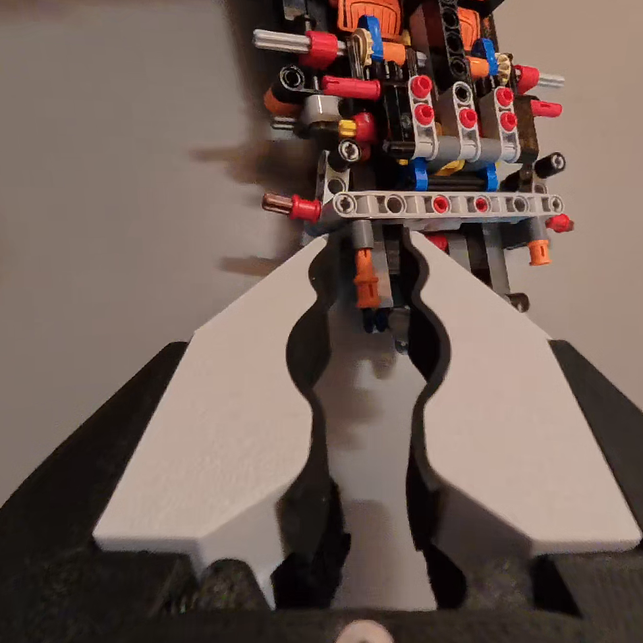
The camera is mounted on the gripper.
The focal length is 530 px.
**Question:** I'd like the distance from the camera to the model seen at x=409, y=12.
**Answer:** In camera coordinates, the model seen at x=409, y=12 has a depth of 16.2 cm.

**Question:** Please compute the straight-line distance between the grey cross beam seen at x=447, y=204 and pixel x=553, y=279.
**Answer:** A string stretched from the grey cross beam seen at x=447, y=204 to pixel x=553, y=279 would measure 7.2 cm.

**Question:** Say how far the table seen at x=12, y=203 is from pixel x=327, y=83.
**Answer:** The distance of the table seen at x=12, y=203 from pixel x=327, y=83 is about 9.9 cm.

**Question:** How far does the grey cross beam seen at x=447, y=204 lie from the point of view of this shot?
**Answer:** The estimated depth of the grey cross beam seen at x=447, y=204 from the camera is 15.1 cm.

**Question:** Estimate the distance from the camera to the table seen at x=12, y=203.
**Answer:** The range from the camera to the table seen at x=12, y=203 is 16.4 cm.

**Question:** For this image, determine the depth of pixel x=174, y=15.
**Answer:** From the lens, pixel x=174, y=15 is about 18.4 cm away.

